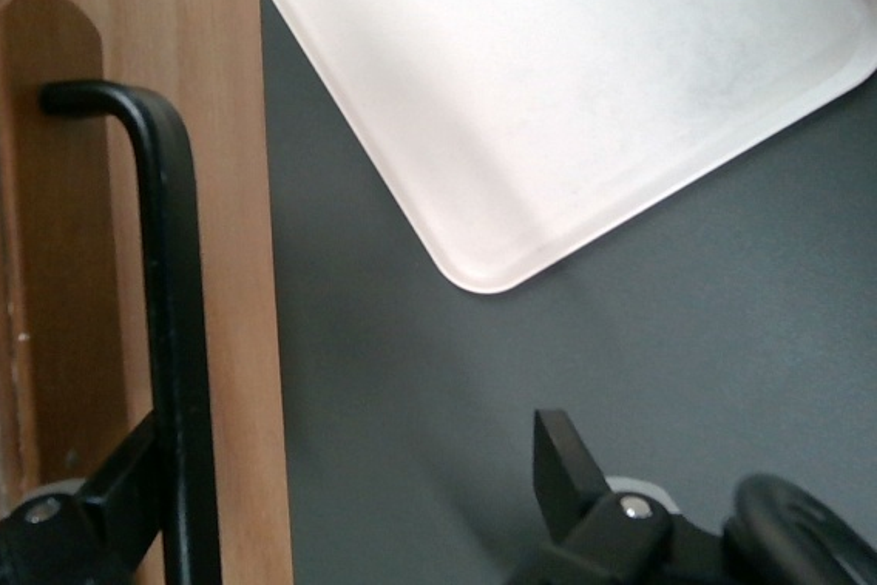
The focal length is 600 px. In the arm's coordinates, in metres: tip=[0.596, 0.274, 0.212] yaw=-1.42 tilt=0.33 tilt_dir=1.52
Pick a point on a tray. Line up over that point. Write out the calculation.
Tray: pixel (548, 33)
Going straight down, the gripper lands at: (492, 275)
Gap right in the image: about 0.035 m
Gap up in the image: about 0.146 m
Image right, in the arm's axes = (cos(yaw), sin(yaw)) = (cos(-1.42), sin(-1.42)) = (0.150, -0.989)
Image up, in the arm's axes = (-sin(yaw), cos(yaw)) = (0.989, 0.150)
Move = gap right * image right + gap up * image up = 0.035 * (0.150, -0.989) + 0.146 * (0.989, 0.150) = (0.150, -0.013) m
Goal = tip + move = (0.596, 0.274) + (0.150, -0.013) = (0.746, 0.261) m
Length of the move = sqrt(0.150^2 + (-0.013)^2) = 0.151 m
Lined up before moving (within 0.02 m)? 0.151 >= 0.02, so no
